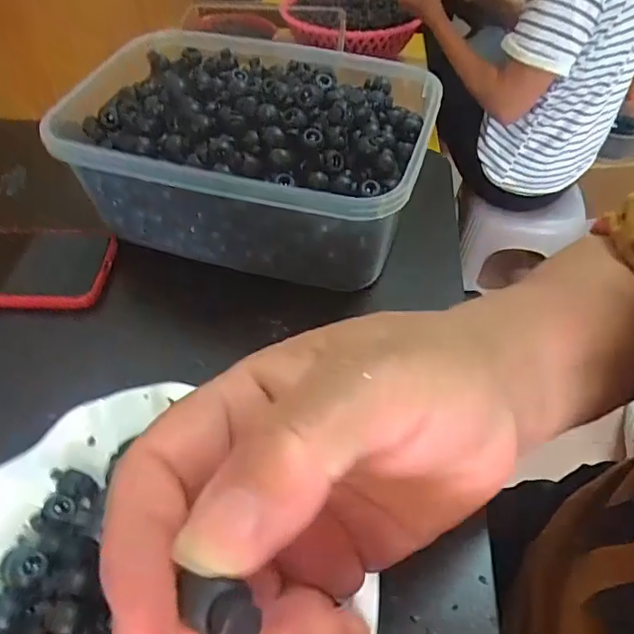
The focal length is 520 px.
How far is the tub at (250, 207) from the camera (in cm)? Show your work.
Edge pixels: (43, 115), (414, 189)
True size ~ 27.0 cm
Size in pixels = sqrt((414 - 43)**2 + (189 - 115)**2) = 378 px
Distance from the camera = focal length * true size / size in pixels = 520 * 27.0 / 378 = 37.1 cm
